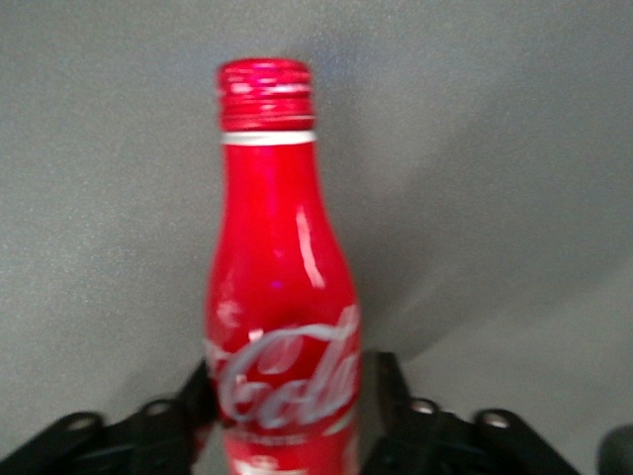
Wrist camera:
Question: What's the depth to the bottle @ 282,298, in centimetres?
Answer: 11.0 cm

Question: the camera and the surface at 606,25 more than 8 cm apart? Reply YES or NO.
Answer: YES

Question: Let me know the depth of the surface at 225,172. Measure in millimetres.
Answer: 139 mm

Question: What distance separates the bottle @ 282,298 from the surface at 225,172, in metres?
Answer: 0.056 m

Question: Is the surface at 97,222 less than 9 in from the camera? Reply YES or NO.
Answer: YES

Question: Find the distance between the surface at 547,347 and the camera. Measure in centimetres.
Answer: 16.8 cm

